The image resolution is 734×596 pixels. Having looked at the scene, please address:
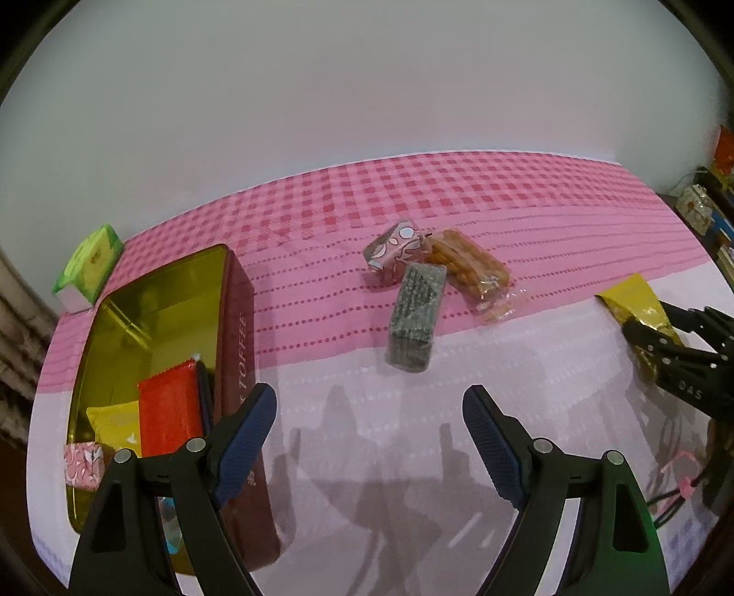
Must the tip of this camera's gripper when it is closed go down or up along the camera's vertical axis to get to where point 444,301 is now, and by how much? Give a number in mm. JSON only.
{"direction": "up", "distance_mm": 41}

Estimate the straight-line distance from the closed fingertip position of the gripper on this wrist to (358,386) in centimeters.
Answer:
4.7

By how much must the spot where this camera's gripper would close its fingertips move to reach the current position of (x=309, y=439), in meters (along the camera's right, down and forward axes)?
(-0.035, 0.044, 0.026)

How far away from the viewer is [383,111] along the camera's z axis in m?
0.314

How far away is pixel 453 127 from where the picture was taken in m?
0.338

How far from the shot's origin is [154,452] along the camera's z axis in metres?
0.124

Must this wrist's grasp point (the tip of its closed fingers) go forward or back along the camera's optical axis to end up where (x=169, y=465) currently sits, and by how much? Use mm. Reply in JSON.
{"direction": "back", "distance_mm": 74}

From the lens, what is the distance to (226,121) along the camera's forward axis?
28.2 centimetres

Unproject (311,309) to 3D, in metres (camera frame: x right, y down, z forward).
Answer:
(-0.043, -0.001, 0.217)

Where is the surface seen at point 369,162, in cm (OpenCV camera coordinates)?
(0.2, -21.0, 36.2)

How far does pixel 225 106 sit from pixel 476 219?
0.347 metres

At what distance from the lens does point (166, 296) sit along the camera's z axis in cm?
22.5

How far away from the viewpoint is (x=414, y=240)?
19.1cm

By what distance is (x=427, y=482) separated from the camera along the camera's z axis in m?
0.134

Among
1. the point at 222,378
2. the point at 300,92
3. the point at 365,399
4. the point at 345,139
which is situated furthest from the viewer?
the point at 345,139

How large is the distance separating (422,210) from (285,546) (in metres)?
0.309

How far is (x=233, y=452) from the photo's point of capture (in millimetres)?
70

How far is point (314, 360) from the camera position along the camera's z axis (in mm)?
190

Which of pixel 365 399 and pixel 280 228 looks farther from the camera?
pixel 280 228

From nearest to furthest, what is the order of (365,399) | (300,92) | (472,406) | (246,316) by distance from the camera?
(472,406), (365,399), (246,316), (300,92)

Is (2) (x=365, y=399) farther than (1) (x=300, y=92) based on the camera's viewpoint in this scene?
No

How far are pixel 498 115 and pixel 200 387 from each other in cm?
49.7

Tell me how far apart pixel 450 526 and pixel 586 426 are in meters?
0.109

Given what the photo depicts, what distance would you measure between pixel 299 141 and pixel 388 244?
25.3cm

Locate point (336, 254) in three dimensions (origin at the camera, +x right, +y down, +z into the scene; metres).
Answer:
(-0.027, -0.050, 0.248)

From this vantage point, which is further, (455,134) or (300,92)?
(455,134)

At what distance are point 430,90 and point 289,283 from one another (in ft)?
1.058
